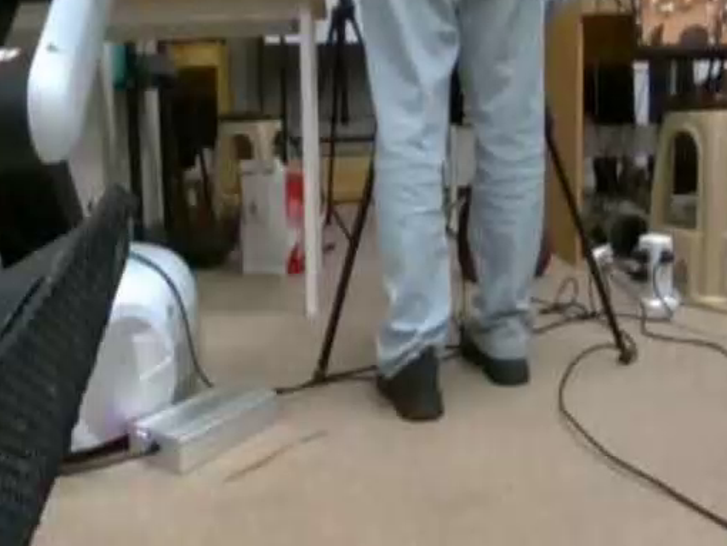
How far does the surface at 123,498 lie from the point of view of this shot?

approximately 1.106 m

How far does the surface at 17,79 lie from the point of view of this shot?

approximately 1.124 m

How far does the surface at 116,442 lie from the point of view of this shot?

approximately 1.249 m

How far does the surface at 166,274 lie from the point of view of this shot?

approximately 1.333 m

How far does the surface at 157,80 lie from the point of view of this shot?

approximately 2.816 m

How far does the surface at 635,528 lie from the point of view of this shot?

approximately 0.977 m

